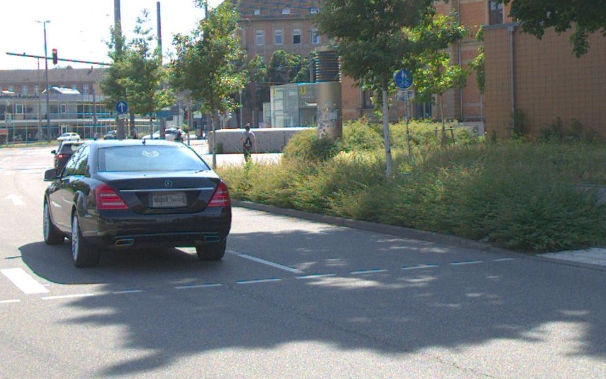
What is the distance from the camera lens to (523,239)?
13.3m

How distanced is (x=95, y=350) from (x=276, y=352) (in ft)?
4.50

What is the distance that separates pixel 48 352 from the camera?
763 centimetres

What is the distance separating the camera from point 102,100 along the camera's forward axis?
5079 centimetres

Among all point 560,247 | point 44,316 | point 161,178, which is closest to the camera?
point 44,316

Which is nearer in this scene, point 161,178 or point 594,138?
point 161,178

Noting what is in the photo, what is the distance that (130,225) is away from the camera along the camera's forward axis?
1152cm

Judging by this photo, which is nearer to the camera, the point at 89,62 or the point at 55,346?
the point at 55,346

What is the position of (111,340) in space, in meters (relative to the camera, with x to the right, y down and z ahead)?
(-1.48, 1.10, 8.02)

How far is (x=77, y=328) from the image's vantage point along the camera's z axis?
27.9 ft

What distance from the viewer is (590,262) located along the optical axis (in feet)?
39.0

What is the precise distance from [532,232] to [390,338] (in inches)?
230

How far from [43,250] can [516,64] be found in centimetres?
2837

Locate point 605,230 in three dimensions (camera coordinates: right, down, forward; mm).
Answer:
(4136, 538, 13858)

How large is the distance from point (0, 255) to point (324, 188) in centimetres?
706

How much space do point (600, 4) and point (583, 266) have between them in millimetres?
12059

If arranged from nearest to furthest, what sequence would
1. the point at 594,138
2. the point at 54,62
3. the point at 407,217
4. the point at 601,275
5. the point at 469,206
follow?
the point at 601,275 < the point at 469,206 < the point at 407,217 < the point at 594,138 < the point at 54,62

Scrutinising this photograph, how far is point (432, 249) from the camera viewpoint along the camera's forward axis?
45.3 ft

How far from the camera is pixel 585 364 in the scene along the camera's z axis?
673 cm

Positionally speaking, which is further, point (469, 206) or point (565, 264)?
point (469, 206)

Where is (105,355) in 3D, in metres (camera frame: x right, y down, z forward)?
(-1.39, 1.12, 7.38)

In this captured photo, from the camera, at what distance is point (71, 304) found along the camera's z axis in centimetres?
978

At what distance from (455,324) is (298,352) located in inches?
62.2
